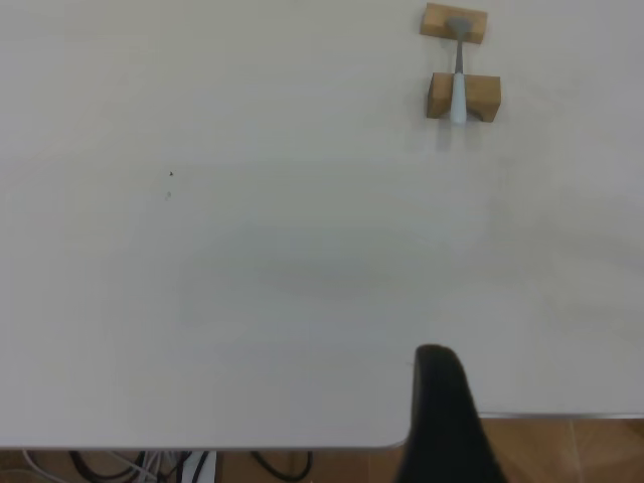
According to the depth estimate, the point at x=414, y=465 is 8 cm from the camera.
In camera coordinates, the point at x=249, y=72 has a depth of 60 cm.
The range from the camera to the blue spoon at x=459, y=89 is 55 cm.
